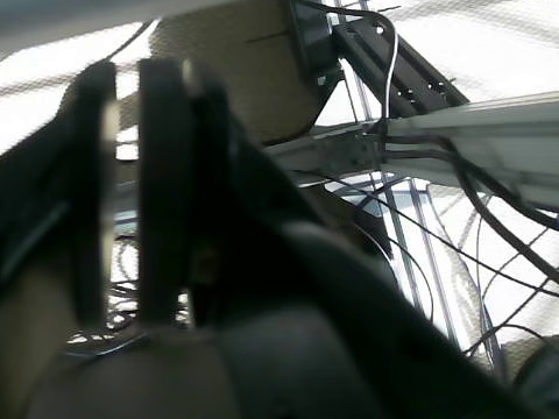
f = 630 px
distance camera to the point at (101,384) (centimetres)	72.4
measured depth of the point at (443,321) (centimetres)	91.5
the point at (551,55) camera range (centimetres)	95.6
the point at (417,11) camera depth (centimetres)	94.2
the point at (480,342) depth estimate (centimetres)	95.0
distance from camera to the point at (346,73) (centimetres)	86.5
